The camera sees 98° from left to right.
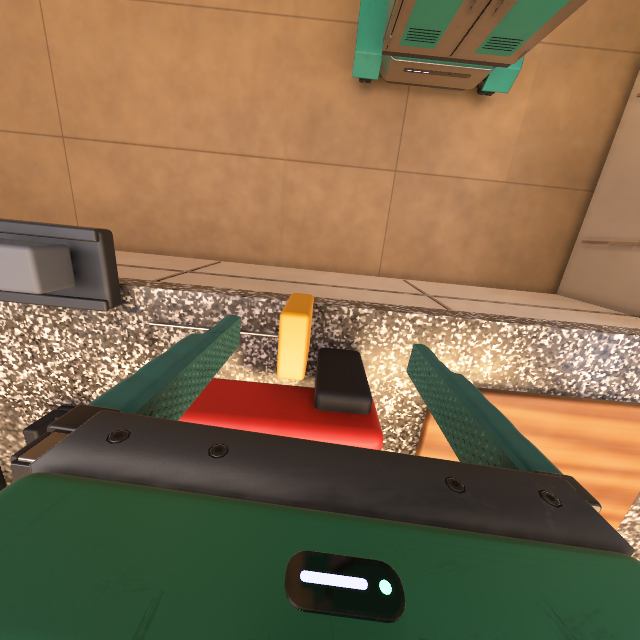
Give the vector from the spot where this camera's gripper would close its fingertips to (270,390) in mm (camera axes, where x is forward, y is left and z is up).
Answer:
(98, 59, -60)

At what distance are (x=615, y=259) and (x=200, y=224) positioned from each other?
162.0 cm

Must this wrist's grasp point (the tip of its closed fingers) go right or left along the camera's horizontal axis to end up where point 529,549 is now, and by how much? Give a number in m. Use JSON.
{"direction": "right", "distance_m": 0.037}

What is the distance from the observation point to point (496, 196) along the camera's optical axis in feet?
3.736

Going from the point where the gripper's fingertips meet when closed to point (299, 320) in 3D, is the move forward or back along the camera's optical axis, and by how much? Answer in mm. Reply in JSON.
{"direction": "forward", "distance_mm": 44}

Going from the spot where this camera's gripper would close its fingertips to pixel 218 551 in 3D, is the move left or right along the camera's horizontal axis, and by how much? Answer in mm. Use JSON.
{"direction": "left", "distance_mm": 21}

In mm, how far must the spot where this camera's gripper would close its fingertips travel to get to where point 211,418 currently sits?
137

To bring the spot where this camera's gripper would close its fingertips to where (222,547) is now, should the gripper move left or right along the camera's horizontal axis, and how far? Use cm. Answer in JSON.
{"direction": "left", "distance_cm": 2.1}

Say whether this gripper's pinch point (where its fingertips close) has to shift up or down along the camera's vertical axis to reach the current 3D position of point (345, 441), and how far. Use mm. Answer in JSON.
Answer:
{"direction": "down", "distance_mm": 94}

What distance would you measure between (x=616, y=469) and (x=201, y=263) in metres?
1.245

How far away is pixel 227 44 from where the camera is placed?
1.004m

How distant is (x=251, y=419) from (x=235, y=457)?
8.17 inches

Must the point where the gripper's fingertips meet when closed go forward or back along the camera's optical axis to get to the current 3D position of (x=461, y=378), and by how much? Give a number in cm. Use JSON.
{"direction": "back", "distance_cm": 5.2}

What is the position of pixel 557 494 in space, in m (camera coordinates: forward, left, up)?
(0.070, -0.060, -0.044)

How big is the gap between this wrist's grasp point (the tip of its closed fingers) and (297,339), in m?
0.055

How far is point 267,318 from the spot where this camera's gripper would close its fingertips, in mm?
187

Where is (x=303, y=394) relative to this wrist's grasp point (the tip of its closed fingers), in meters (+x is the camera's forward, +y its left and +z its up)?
(0.097, 0.022, -0.064)

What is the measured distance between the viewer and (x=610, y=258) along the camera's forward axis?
3.339 feet

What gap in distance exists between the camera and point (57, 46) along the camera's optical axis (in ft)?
3.340

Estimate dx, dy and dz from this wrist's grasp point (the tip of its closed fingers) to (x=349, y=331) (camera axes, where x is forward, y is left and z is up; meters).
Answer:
(0.173, -0.037, 0.003)
